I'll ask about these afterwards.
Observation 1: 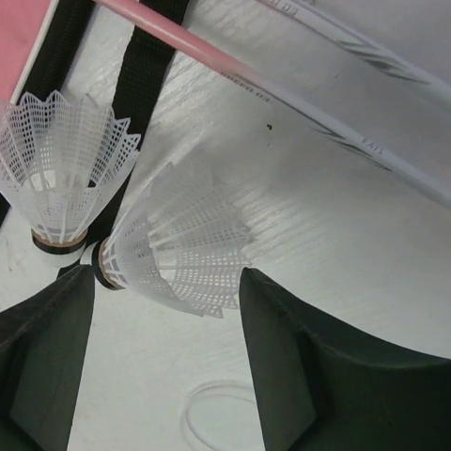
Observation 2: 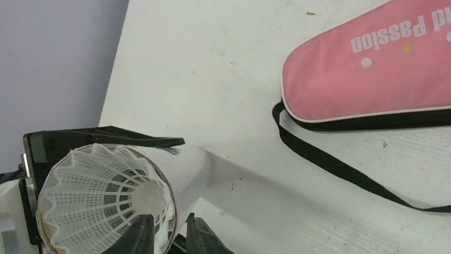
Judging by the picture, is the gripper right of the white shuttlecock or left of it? right
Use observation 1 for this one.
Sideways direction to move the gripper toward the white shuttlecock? left
